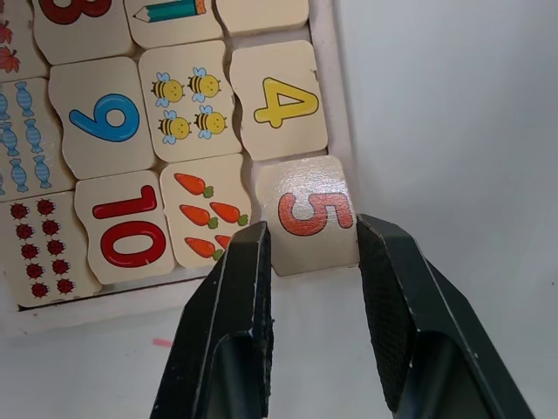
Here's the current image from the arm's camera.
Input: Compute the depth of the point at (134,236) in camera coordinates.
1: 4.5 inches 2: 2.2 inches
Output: 1
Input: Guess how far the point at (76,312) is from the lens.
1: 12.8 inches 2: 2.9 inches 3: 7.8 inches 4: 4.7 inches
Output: 4
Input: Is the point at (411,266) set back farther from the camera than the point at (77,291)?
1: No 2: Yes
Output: 1
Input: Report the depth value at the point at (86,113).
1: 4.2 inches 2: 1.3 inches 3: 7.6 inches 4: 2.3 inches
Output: 1
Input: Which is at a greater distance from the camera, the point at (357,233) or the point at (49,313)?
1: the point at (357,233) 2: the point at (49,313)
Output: 2
